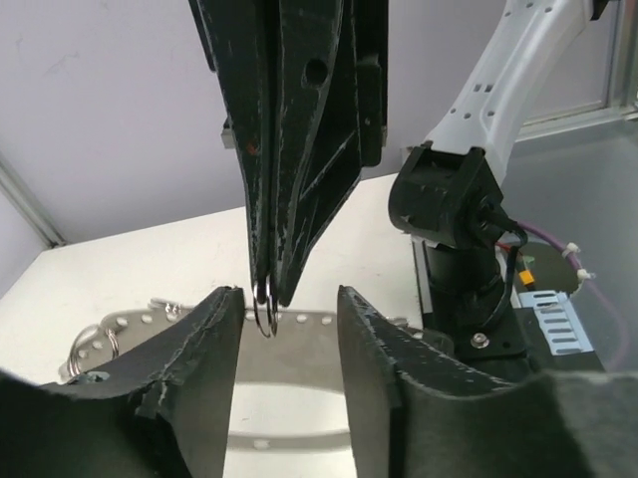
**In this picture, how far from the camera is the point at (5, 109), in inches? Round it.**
Roughly 28 inches.

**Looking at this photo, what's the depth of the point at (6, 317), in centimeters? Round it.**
It's roughly 67 centimeters from the lens.

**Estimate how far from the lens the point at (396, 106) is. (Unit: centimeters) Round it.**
The point at (396, 106) sits about 66 centimeters away.

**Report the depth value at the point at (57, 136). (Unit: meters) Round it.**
0.72 meters from the camera.

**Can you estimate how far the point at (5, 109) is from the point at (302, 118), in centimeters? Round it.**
About 78 centimeters.

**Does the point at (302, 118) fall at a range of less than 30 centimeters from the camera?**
Yes.

